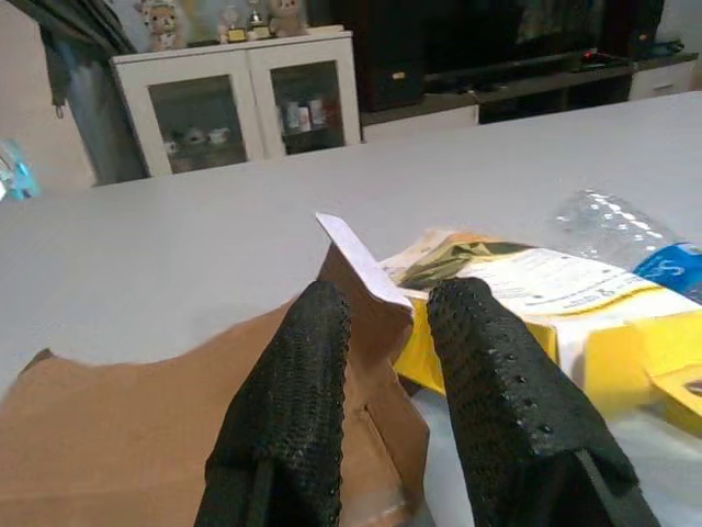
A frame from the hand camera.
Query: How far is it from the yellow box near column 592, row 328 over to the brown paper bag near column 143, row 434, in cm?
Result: 19
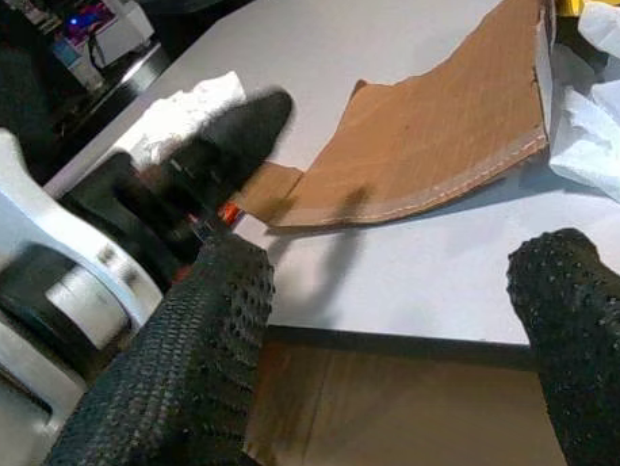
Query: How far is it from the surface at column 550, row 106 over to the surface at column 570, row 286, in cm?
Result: 14
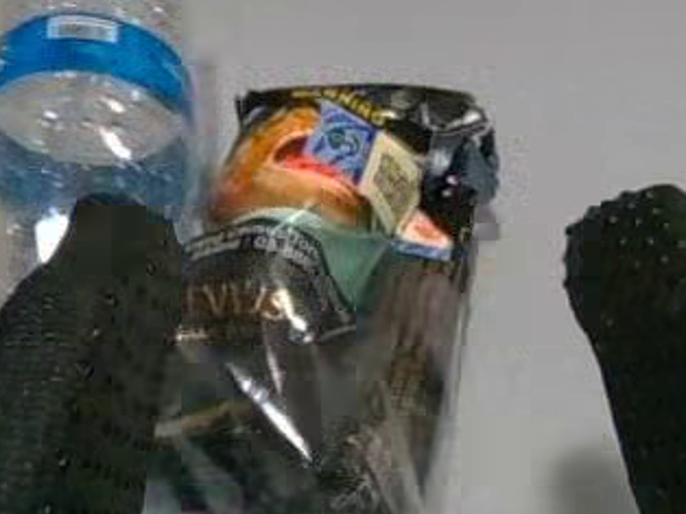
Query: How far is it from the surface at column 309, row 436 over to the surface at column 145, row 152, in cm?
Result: 8
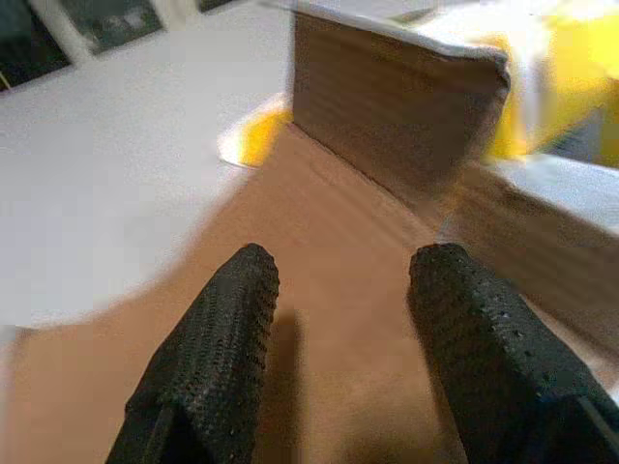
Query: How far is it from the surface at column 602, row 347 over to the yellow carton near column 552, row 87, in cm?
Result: 6
